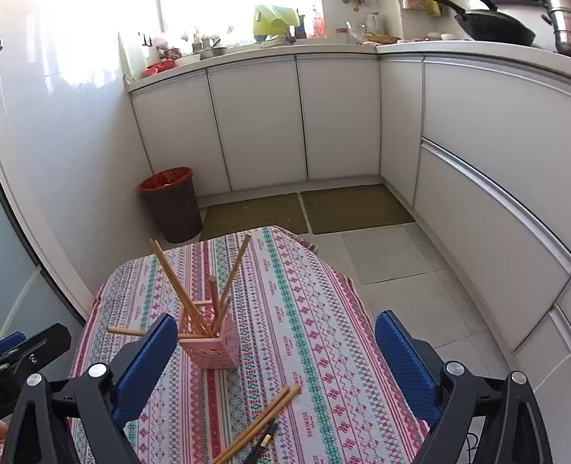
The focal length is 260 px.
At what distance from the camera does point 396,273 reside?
0.855m

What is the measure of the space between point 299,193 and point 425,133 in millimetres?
740

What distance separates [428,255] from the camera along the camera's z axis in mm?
905

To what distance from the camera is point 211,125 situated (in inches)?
44.04

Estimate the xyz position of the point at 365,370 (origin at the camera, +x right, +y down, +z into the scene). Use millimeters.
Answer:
(127, 214, 348)

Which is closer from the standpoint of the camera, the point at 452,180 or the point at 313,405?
the point at 313,405

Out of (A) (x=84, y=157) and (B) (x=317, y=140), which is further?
(B) (x=317, y=140)

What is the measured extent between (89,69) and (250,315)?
1.052m

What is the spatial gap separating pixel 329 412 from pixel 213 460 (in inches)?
7.20

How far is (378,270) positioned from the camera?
0.882m

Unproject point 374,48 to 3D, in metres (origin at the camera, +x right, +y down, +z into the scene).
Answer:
(0.418, -0.858, 0.933)

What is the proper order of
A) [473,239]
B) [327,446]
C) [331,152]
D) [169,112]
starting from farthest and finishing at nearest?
[331,152] → [169,112] → [473,239] → [327,446]

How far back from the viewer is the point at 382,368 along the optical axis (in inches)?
13.71

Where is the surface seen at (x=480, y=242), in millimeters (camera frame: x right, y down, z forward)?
(573, 23, 601)

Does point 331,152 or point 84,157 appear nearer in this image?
point 84,157

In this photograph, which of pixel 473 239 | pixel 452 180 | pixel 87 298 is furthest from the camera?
pixel 452 180

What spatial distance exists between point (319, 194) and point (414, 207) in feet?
1.706

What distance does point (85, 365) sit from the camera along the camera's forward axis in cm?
36.4

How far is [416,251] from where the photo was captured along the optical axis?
93.5 centimetres

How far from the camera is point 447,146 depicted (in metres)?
0.695

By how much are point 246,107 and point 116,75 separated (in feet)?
2.133

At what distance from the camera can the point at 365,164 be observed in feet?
4.288

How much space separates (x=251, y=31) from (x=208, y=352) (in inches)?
70.21
